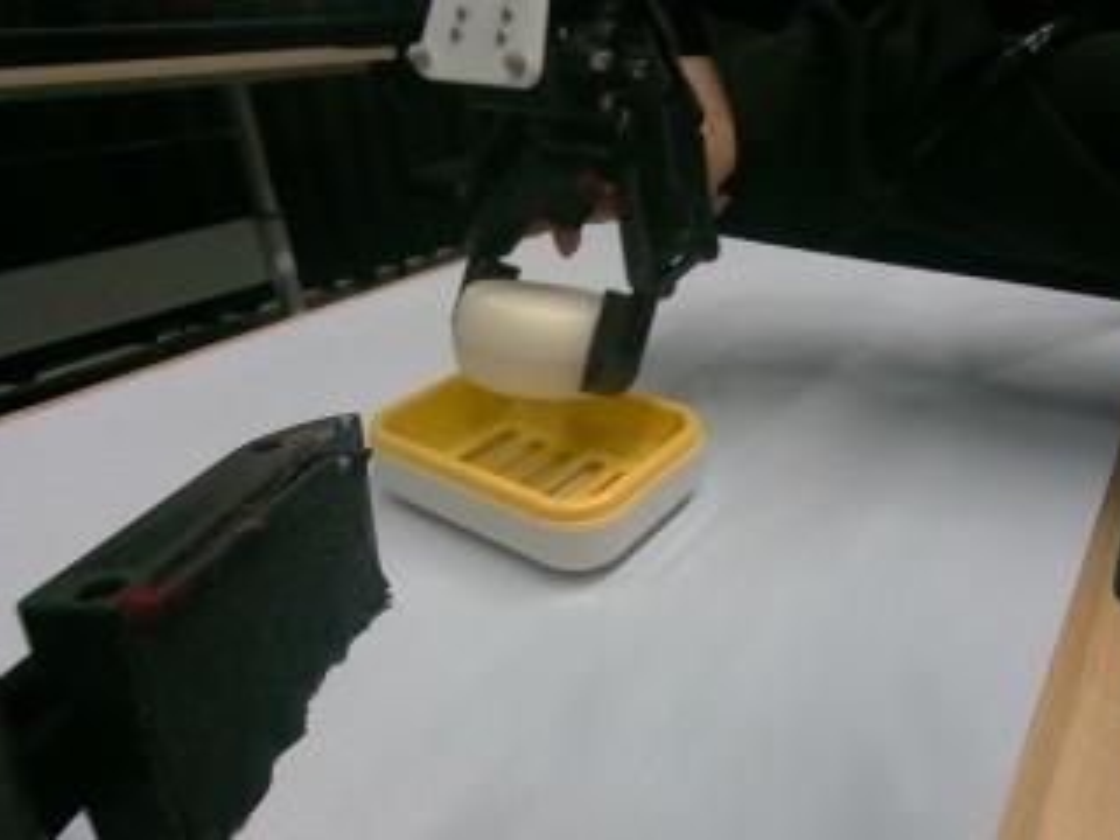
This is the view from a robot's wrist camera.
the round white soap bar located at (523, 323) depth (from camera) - 28 cm.
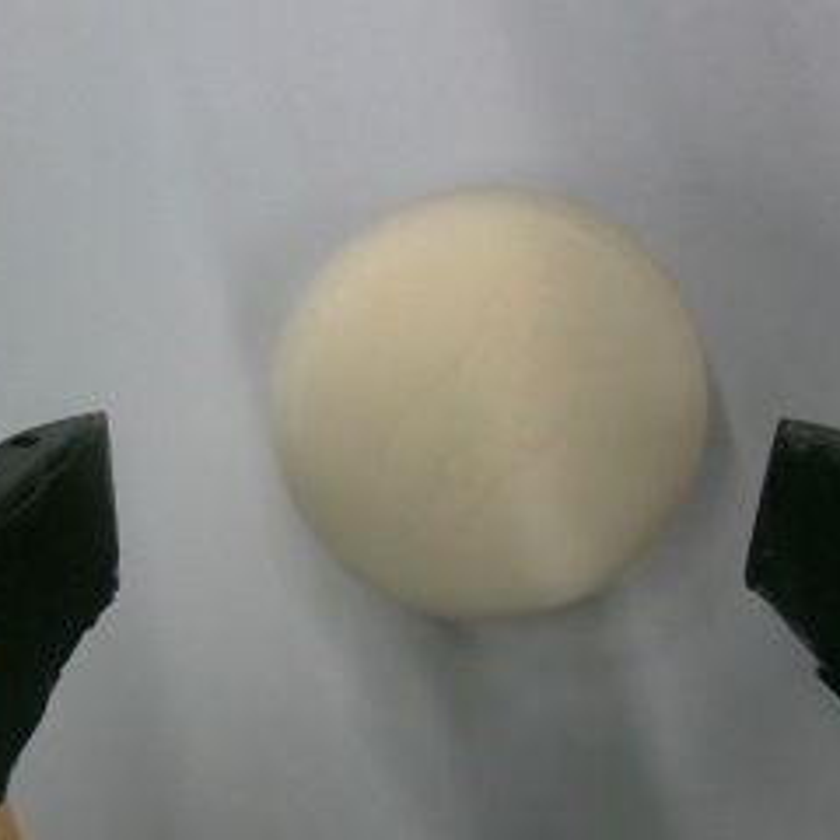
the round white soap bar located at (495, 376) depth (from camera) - 11 cm.
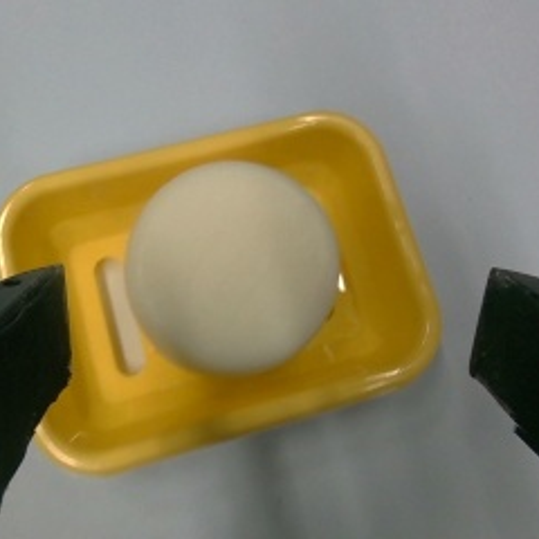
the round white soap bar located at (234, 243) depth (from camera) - 14 cm.
